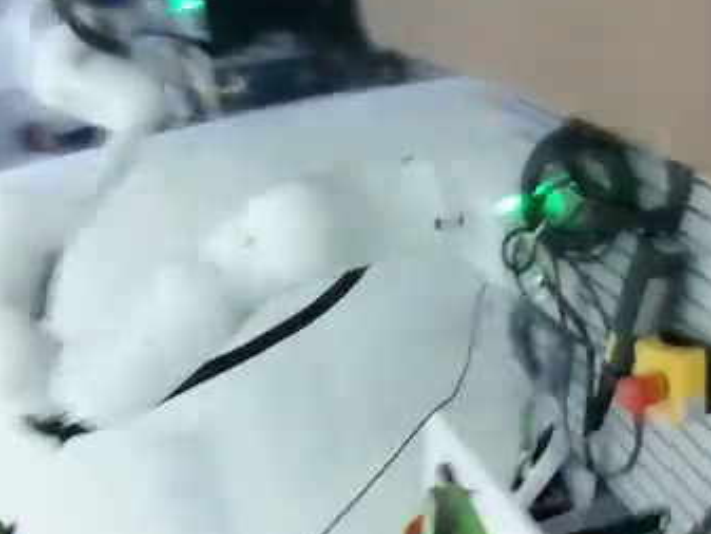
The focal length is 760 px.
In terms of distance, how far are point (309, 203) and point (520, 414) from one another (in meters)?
0.540

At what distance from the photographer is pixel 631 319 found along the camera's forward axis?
0.760 m

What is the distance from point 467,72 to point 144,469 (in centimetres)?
162.1

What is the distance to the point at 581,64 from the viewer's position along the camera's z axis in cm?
60.1

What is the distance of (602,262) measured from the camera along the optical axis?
0.847 metres

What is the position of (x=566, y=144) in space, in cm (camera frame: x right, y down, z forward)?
(23.7, -13.6, 82.0)

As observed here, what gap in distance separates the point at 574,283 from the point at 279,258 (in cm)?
36.9

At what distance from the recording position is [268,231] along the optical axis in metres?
0.819

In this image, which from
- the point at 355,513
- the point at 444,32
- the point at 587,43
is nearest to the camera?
the point at 587,43

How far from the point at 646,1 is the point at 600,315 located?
1.495 feet

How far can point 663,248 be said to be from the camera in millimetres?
721

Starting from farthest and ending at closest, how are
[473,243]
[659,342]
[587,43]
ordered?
[473,243], [659,342], [587,43]

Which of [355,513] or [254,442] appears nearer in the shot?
[254,442]

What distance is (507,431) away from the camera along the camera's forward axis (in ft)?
3.686

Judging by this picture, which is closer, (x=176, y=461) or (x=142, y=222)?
(x=142, y=222)

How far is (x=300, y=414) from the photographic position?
2.166m

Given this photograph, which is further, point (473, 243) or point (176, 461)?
point (176, 461)

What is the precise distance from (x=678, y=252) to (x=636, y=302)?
72 millimetres

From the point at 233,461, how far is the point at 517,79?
1.697 meters

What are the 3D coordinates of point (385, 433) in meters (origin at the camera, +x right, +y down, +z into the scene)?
(0.099, 0.516, 2.331)

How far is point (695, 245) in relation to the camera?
707mm

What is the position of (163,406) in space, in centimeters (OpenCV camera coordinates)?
(-51.2, 37.5, 197.0)

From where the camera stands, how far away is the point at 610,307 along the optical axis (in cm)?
85.4
